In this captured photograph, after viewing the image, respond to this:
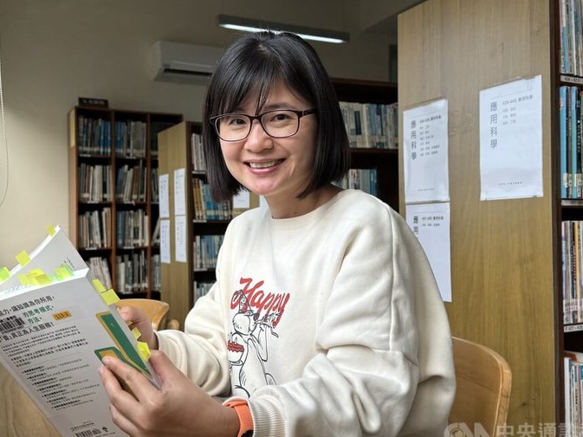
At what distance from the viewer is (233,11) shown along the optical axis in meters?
6.88

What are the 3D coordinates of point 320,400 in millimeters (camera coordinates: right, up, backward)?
(39, -245, -805)

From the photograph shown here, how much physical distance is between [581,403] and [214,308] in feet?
4.67

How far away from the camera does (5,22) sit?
576cm

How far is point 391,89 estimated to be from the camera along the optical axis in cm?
412

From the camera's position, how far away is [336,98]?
43.4 inches

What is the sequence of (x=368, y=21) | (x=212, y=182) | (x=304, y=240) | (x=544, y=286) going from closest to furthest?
(x=304, y=240), (x=212, y=182), (x=544, y=286), (x=368, y=21)

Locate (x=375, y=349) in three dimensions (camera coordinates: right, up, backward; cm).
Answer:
(12, -19, -86)

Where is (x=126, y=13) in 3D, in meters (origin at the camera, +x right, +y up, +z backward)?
(-1.74, 2.16, -6.32)

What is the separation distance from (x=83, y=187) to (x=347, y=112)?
3085mm

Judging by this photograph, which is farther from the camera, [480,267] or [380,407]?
[480,267]

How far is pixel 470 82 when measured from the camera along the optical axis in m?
2.24

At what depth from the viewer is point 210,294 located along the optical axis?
53.1 inches

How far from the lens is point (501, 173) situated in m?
2.10

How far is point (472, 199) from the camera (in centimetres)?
222

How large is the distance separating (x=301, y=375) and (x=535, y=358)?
1226 millimetres

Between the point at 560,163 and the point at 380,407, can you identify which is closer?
the point at 380,407

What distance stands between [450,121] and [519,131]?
13.7 inches

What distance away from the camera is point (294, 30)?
19.4 ft

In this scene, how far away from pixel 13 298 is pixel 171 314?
4.33 m

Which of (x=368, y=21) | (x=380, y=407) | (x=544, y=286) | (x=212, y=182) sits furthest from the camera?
(x=368, y=21)

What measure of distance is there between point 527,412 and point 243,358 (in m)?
1.28

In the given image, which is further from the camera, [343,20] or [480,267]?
[343,20]
